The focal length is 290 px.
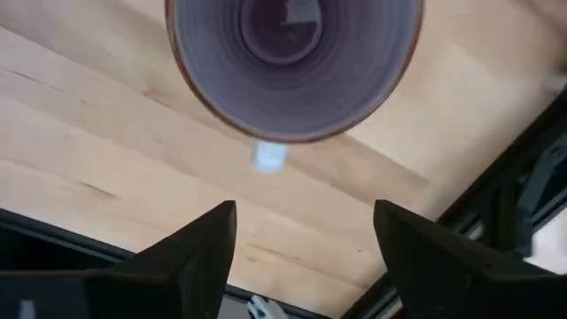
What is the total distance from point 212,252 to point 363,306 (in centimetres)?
28.1

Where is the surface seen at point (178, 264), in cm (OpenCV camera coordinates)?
(-2.2, 2.2, 6.1)

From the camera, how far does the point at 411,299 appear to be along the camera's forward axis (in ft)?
0.271

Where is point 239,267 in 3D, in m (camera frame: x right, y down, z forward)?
(-0.041, 0.104, 0.285)

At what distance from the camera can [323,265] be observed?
28.9 centimetres

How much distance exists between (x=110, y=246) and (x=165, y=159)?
0.109 meters

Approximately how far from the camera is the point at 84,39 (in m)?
0.185

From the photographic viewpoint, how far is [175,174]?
23.4 centimetres

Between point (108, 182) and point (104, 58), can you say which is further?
point (108, 182)

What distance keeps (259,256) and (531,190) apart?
23.3 cm

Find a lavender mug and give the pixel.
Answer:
(292,61)

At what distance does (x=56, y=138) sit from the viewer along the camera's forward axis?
21.5 cm

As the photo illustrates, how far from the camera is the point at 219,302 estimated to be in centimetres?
8.7

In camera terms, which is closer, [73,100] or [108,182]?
[73,100]

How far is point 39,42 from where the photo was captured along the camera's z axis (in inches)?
7.26

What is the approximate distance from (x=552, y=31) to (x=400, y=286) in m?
0.226

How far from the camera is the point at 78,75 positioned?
0.641 ft

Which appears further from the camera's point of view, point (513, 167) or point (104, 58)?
point (513, 167)
